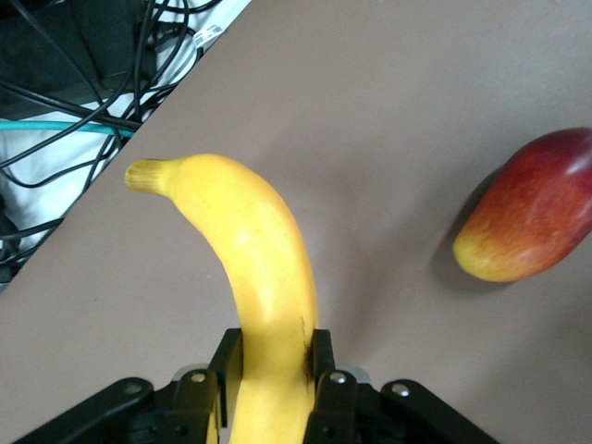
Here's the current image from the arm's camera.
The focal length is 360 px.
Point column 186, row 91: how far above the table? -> 0.0 inches
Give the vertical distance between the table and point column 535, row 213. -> 2.2 inches
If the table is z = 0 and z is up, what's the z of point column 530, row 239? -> 2.1 inches
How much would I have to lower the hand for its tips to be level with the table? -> 5.5 inches
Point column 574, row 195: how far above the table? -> 2.2 inches
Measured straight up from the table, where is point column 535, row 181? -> 2.1 inches
